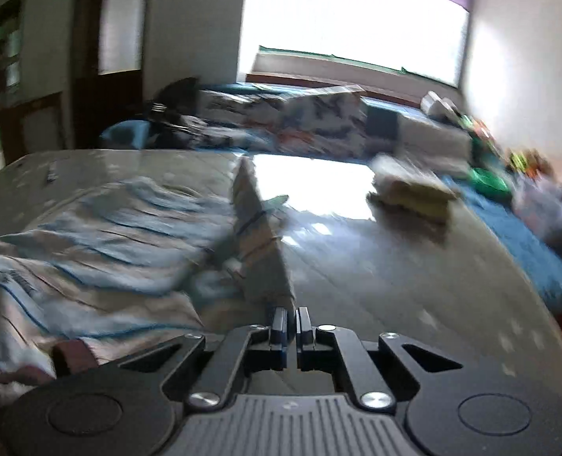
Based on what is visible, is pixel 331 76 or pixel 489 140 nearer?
pixel 489 140

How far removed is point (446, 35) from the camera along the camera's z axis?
2183mm

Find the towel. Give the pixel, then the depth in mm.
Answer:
[105, 239], 305 mm

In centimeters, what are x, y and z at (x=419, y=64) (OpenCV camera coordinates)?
(138.9, -170.5, 240.1)

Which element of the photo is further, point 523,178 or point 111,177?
point 523,178

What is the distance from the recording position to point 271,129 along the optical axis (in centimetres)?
188.5

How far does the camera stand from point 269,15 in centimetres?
233.6

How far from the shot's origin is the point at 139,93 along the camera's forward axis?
2164mm

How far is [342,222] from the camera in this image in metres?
0.391

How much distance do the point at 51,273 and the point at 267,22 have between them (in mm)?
2988

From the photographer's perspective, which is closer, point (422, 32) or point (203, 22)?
point (203, 22)

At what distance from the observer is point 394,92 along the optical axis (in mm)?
2424

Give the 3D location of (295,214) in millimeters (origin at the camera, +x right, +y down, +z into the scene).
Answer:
(20, -18, 399)

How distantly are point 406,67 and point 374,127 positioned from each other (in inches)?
47.19

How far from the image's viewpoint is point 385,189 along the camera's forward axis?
0.471m

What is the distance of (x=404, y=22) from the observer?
2204mm

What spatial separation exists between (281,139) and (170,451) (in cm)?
191.8

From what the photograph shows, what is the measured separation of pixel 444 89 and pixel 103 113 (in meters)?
3.374
